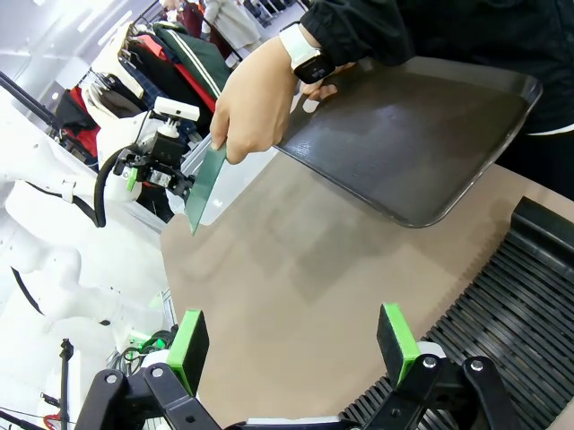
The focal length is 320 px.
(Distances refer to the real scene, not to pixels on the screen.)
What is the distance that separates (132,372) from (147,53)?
1.565m

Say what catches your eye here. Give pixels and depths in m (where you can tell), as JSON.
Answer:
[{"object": "rack", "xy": [502, 305], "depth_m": 0.282}, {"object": "tray", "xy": [403, 133], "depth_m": 0.408}, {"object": "held PCB", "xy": [204, 189]}]

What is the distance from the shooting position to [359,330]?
1.311 ft

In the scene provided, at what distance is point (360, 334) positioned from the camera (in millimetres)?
395

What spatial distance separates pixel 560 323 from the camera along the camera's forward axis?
0.228 meters

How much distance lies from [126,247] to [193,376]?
77.72 inches

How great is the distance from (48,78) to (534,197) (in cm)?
512.9

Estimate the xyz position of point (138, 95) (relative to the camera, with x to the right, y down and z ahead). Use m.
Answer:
(-0.844, -0.723, 1.603)

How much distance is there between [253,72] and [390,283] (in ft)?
1.015

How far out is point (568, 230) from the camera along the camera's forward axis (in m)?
0.247

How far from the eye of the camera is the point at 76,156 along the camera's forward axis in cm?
198.7

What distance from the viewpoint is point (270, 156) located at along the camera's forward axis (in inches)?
30.98

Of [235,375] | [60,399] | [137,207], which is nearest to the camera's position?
[235,375]

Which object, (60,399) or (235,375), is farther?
(60,399)

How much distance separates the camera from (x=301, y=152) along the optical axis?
0.541 metres

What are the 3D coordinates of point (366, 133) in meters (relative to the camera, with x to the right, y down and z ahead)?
(0.116, -0.134, 0.461)

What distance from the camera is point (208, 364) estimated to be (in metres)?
0.535

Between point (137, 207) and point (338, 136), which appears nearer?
point (338, 136)
